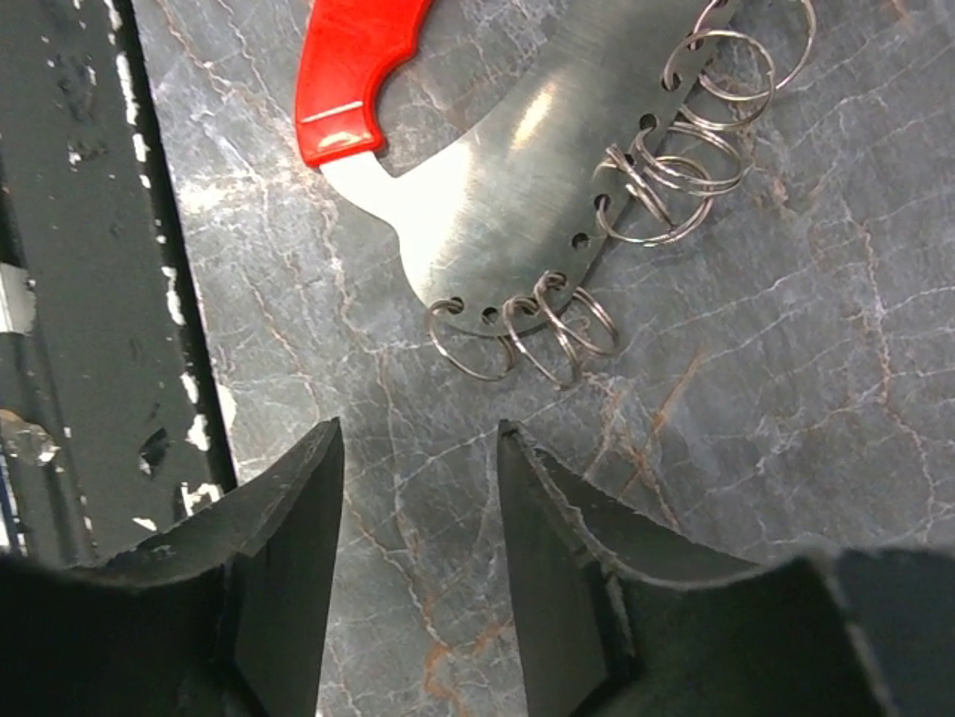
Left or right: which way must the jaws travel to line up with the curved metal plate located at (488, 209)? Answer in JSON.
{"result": "right"}
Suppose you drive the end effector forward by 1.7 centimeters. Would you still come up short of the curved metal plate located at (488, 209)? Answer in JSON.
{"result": true}
